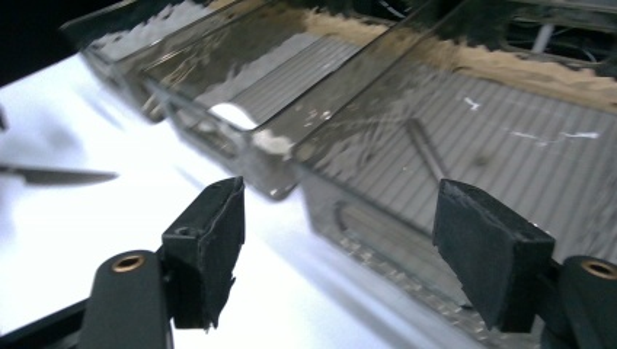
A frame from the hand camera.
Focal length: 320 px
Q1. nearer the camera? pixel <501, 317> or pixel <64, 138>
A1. Pixel <501, 317>.

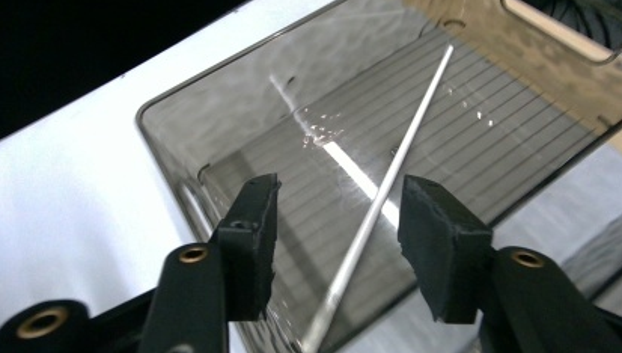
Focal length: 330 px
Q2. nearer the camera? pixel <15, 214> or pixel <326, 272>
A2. Pixel <326, 272>.

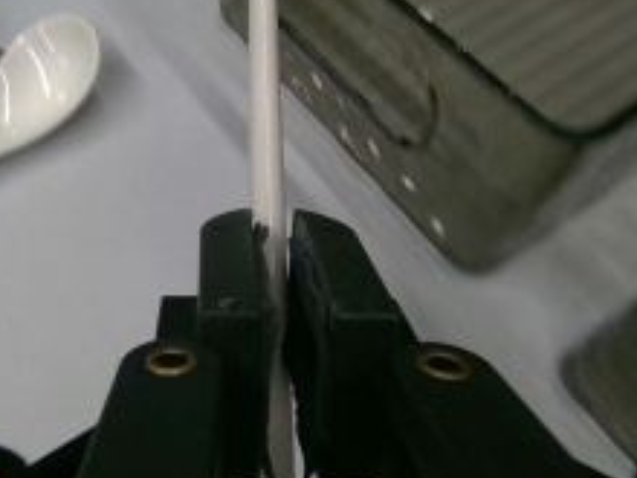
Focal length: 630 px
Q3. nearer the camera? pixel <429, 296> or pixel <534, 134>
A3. Pixel <534, 134>.

